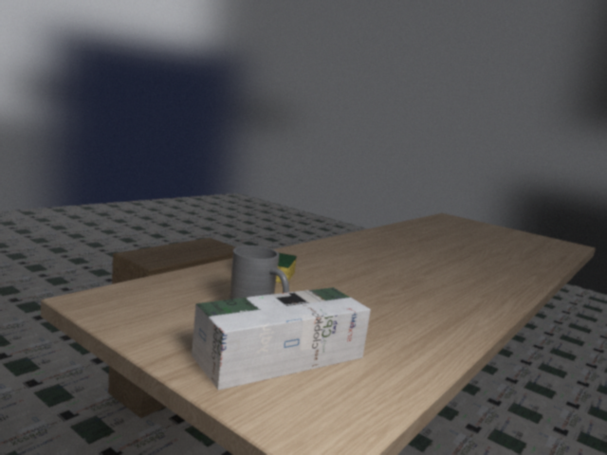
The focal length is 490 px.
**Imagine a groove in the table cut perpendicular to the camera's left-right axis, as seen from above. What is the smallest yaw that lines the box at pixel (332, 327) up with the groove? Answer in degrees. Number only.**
56

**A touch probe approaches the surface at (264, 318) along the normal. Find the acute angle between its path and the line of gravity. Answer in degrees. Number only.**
0

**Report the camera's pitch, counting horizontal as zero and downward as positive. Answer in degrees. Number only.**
13

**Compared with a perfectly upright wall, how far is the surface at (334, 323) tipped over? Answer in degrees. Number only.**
0

